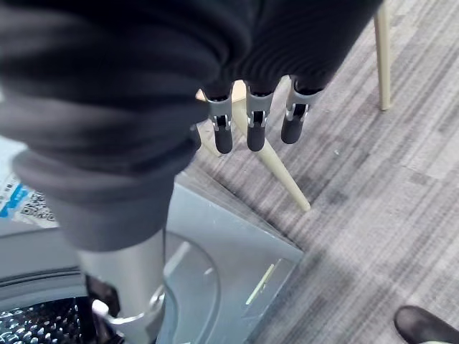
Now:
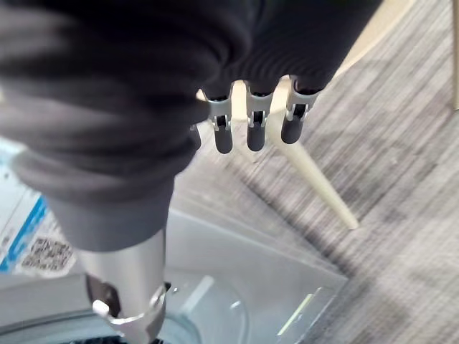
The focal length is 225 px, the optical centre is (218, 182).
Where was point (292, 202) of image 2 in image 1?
[255, 191]
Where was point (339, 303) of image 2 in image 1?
[297, 276]
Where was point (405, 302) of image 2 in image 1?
[350, 268]
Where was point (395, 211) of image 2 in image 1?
[339, 194]
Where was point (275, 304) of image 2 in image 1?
[244, 272]
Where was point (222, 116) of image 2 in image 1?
on the gripper
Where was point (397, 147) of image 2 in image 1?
[339, 141]
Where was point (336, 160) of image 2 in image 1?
[291, 153]
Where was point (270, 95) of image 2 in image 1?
on the gripper
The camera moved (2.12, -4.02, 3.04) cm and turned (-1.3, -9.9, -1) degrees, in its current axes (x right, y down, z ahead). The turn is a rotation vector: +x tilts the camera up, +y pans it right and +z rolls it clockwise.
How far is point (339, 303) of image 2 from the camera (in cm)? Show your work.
Same point in image 1: (297, 276)
Lens distortion: small
With the camera's turn undone = (297, 276) rotated by (1.3, 9.9, 1) degrees = (341, 279)
Shift in y = 279 - 303 = -24 px
Pixels from centre = 279 - 182 = 97 px
Depth = (focal length · move down - pixels from centre · move ahead) / shift = (225 · (-4.02) - 97 · 3.04) / (-24) = (-904.5 - 294.88) / (-24) = -1199.38 / (-24) = 50.0 cm
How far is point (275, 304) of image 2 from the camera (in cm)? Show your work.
Same point in image 1: (244, 272)
Lens distortion: small
With the camera's turn undone = (244, 272) rotated by (1.3, 9.9, 1) degrees = (283, 270)
Shift in y = 270 - 304 = -34 px
Pixels from centre = 270 - 182 = 88 px
Depth = (focal length · move down - pixels from centre · move ahead) / shift = (225 · (-4.02) - 88 · 3.04) / (-34) = (-904.5 - 267.52) / (-34) = -1172.02 / (-34) = 34.5 cm
